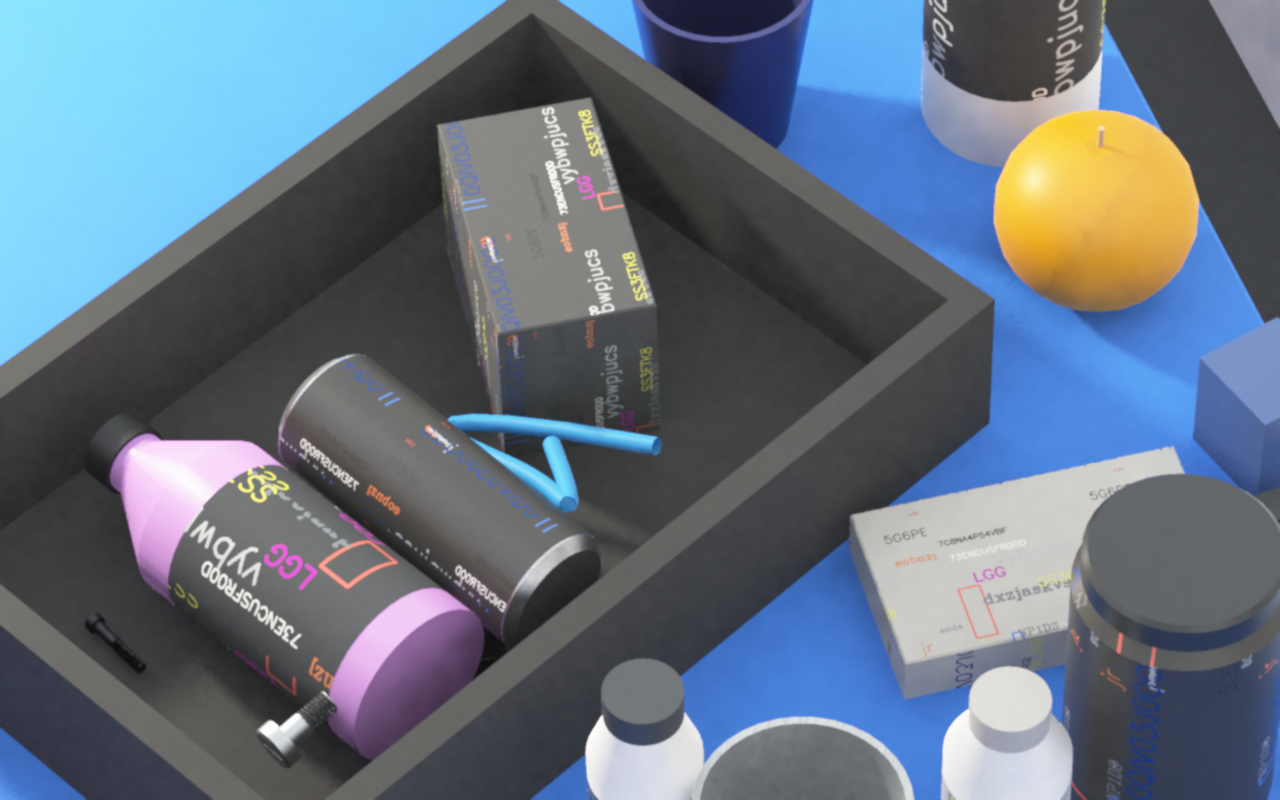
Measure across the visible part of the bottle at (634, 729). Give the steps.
True size ~ 3.7 cm
Edges: (594, 729), (696, 729)
Size in pixels = 696 - 594 = 102 px
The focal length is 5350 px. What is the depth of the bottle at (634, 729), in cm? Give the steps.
Depth = focal length * true size / size in pixels = 5350 * 3.7 / 102 = 194.1 cm
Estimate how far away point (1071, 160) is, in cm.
216.1
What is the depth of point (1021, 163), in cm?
217.5
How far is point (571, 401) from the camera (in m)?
2.14
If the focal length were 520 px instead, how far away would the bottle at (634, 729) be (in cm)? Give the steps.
Depth = focal length * true size / size in pixels = 520 * 3.7 / 102 = 18.9 cm
